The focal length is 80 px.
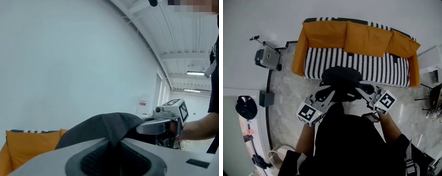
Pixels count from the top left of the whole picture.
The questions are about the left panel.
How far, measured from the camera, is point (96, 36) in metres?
0.999

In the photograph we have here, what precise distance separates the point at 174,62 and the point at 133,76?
230.0 cm

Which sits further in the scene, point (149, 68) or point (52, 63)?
point (149, 68)

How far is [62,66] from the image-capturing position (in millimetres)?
754

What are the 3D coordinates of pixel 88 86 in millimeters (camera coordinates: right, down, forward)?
(-252, -22, 943)

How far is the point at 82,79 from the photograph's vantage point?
0.897 meters

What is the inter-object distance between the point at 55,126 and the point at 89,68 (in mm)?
749

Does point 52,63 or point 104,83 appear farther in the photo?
point 104,83

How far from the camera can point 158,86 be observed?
3.150 metres

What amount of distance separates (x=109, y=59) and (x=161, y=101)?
3.707 meters

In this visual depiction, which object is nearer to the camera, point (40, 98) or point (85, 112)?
point (40, 98)

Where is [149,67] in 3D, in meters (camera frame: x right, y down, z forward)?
(1.136, -0.608, 2.099)

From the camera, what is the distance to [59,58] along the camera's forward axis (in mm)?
735

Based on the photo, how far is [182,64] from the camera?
93.49 inches

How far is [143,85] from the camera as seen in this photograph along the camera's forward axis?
185.6cm

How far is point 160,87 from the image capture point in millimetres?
3358

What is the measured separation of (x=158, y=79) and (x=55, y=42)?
11.608 feet
